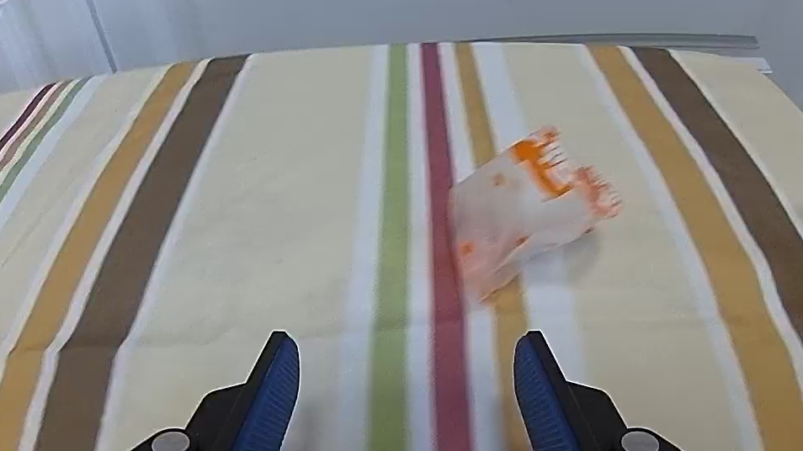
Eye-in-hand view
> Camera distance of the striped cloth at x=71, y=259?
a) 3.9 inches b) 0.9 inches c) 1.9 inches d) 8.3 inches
d
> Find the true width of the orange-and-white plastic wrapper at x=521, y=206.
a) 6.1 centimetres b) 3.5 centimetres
b
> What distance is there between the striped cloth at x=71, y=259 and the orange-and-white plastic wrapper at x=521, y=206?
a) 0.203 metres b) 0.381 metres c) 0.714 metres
a
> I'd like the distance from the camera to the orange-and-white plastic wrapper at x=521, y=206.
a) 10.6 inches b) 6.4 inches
b
